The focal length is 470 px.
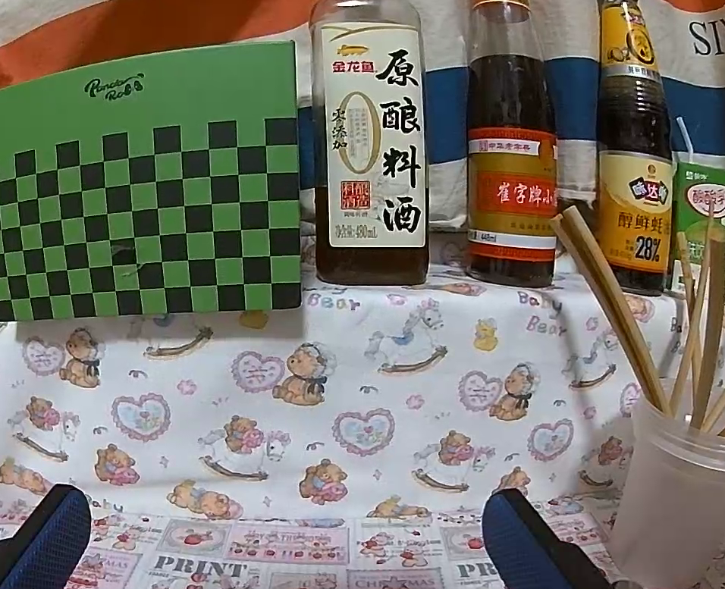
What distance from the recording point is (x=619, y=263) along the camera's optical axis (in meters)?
0.30

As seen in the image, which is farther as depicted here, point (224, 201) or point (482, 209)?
point (482, 209)

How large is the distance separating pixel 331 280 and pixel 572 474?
22.0 centimetres

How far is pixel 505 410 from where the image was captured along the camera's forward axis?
0.28m

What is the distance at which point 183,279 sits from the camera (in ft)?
0.70

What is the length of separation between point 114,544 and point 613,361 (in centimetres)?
34.4

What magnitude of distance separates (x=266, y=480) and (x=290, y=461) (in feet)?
0.07

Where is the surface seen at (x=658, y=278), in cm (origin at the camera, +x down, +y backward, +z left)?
(-1.9, -29.3, -22.0)

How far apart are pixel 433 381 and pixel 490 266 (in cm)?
8.8

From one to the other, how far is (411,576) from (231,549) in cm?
10.6

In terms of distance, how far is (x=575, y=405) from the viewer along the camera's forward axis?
28.6cm

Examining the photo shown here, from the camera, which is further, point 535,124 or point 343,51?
point 535,124

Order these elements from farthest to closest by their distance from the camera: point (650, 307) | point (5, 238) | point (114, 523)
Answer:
point (650, 307), point (114, 523), point (5, 238)

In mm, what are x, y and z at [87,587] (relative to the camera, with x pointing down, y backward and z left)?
(157, -182, 144)

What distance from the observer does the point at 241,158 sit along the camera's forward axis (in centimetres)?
20.4

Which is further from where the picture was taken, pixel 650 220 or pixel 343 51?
pixel 650 220

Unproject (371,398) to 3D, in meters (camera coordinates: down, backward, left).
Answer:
(0.059, -0.263, -0.006)

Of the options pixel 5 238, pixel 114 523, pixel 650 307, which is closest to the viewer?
pixel 5 238

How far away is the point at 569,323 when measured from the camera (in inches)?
10.66

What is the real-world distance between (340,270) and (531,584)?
0.22 m

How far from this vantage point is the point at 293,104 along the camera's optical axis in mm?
202

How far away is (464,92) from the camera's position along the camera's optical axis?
294mm

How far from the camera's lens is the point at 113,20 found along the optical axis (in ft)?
0.80
